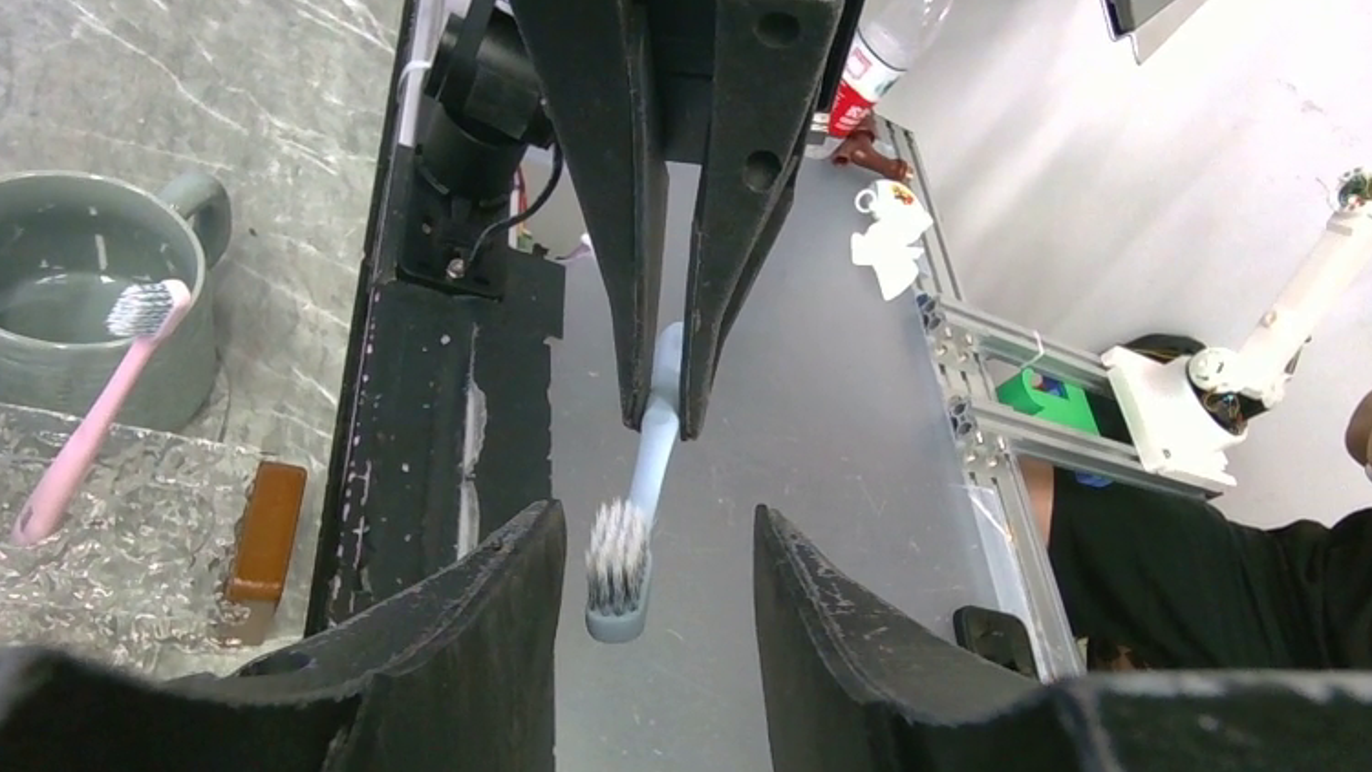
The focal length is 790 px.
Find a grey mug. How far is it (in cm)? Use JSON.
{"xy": [42, 242], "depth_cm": 35.4}
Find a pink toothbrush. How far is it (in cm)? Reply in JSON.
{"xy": [150, 310], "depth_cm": 23.2}
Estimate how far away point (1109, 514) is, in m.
0.934
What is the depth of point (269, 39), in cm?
53.6
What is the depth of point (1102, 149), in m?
1.307
